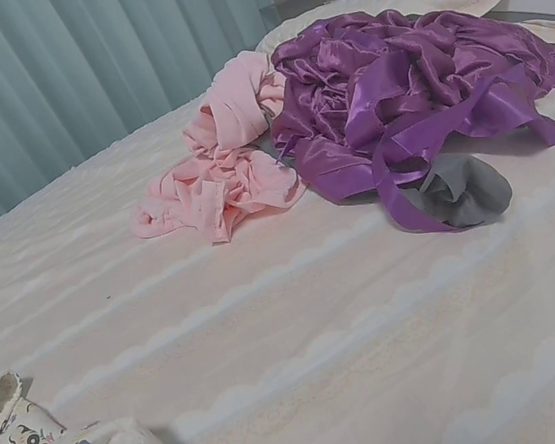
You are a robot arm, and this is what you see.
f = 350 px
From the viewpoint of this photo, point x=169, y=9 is 128.6 cm away.
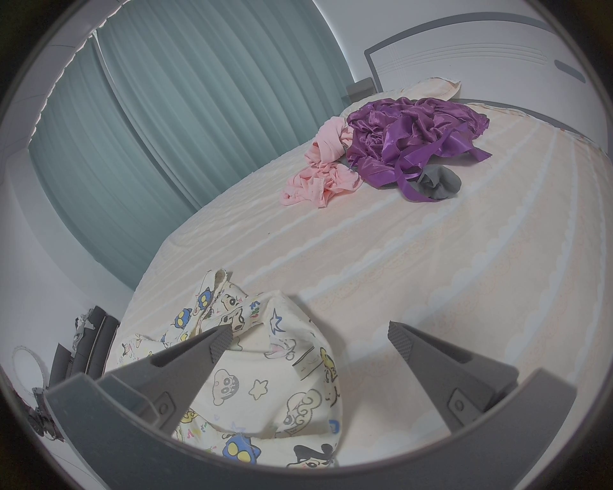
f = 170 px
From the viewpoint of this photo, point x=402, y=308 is 12.7 cm away.
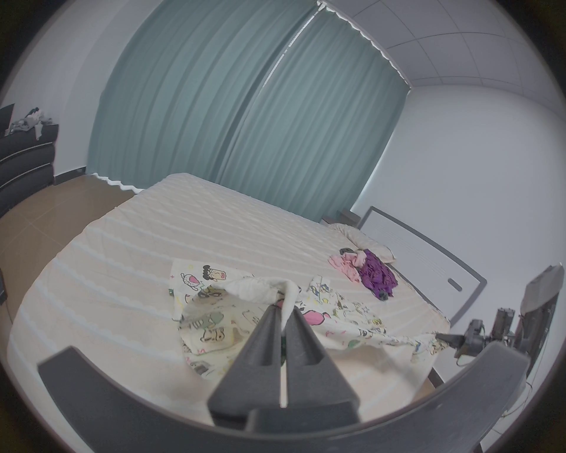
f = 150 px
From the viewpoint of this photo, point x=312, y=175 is 169.3 cm away.
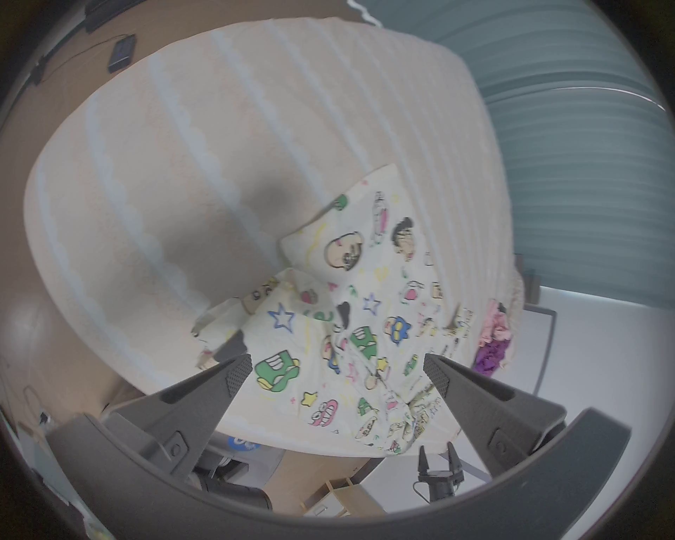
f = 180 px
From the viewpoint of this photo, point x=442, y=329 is 36.2 cm away.
